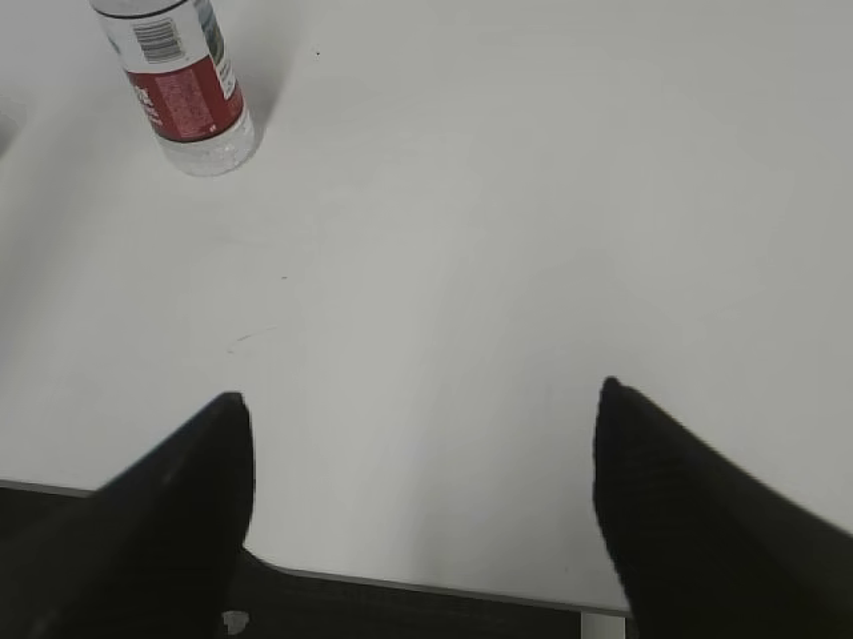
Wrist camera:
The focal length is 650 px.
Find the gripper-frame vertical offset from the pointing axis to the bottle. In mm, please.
up by 26

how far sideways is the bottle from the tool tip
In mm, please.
left by 136

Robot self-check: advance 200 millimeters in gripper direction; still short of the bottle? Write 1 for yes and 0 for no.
1

